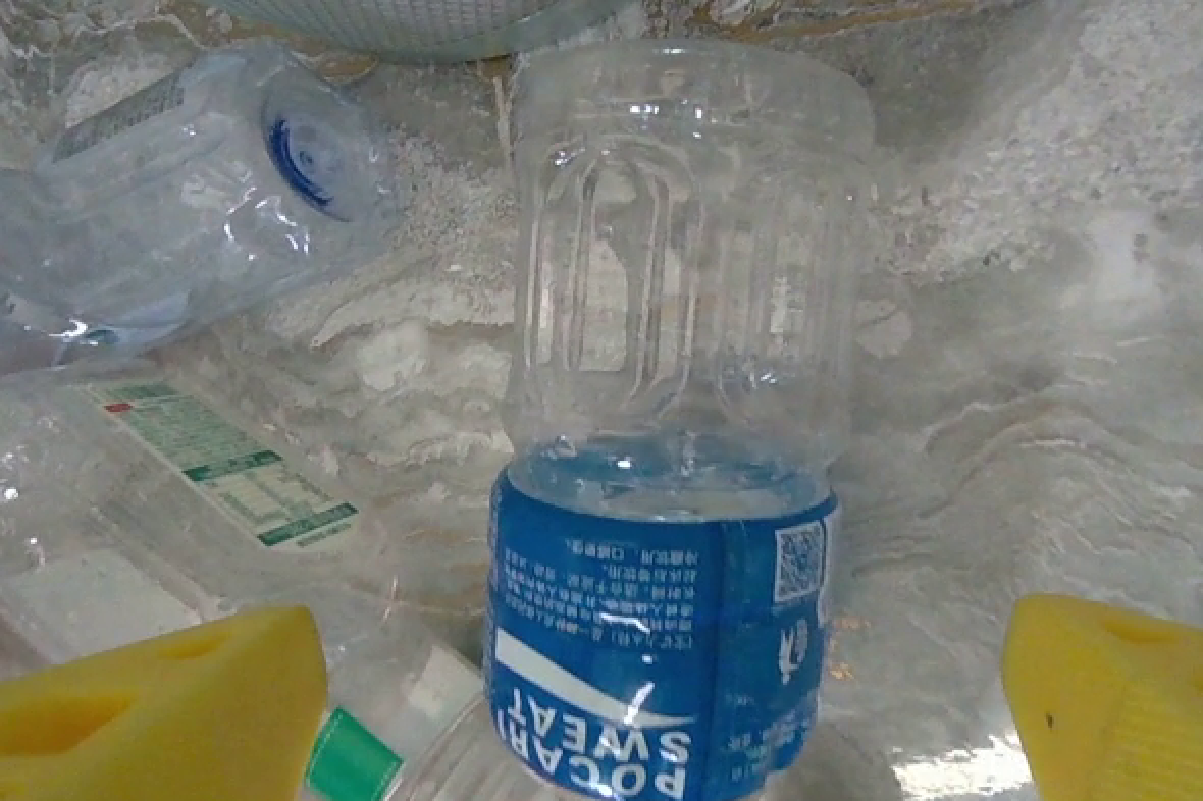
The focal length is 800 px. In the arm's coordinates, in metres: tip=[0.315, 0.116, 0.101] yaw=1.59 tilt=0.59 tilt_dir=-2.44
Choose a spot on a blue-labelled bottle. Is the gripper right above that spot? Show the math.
Blue-labelled bottle: at (673, 522)
Going straight down, the gripper lands at: (735, 575)
Offset right in the image ≈ -0.009 m
Offset up in the image ≈ 0.007 m
Image right, in the arm's axes = (cos(yaw), sin(yaw)) = (cos(1.59), sin(1.59)) = (-0.019, 1.000)
Image up, in the arm's axes = (-sin(yaw), cos(yaw)) = (-1.000, -0.019)
Move = offset right × image right + offset up × image up = -0.009 × (-0.019, 1.000) + 0.007 × (-1.000, -0.019) = (-0.007, -0.009) m
New position = tip + move = (0.315, 0.116) + (-0.007, -0.009) = (0.308, 0.107) m
Distance to move = √((-0.007)² + (-0.009)²) = 0.011 m
Lined up (within 0.02 m)? 0.011 < 0.02, so yes
